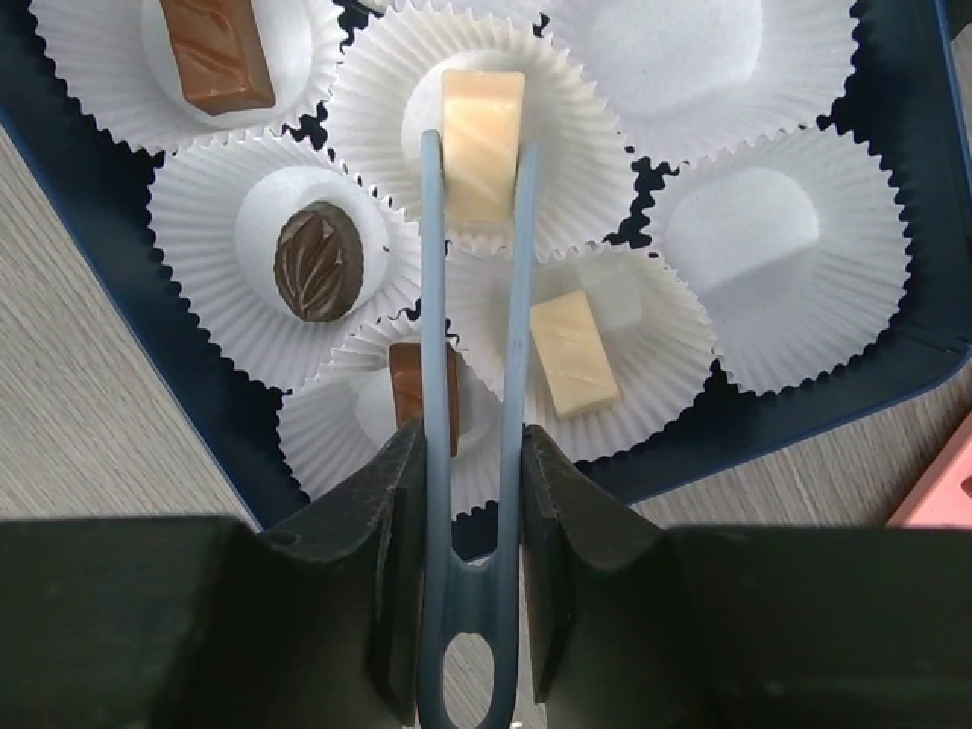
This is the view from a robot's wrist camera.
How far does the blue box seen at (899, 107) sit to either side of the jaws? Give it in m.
Roughly 0.098 m to the right for the blue box seen at (899, 107).
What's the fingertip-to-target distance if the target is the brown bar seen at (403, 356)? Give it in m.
My estimate: 0.046 m.
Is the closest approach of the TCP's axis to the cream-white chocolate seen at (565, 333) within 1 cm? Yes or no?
no
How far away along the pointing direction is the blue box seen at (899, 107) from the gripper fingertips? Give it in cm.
5.2 cm.
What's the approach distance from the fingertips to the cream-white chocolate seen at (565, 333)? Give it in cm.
Still 3.4 cm.
